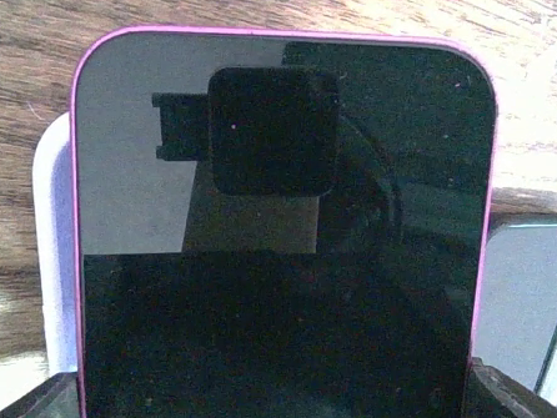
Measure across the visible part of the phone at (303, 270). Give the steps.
Real size ≈ 6.9 cm
Edge pixels: (78, 270), (477, 270)
Size in the image = 477 − 78 = 399 px
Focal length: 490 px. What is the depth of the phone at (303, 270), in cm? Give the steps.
Distance from the camera = focal length × real size ÷ size in the image = 490 × 6.9 ÷ 399 = 8.5 cm
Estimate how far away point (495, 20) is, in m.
0.144
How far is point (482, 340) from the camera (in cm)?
17.4
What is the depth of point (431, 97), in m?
0.079
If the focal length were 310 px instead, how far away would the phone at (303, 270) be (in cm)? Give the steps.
Distance from the camera = focal length × real size ÷ size in the image = 310 × 6.9 ÷ 399 = 5.4 cm
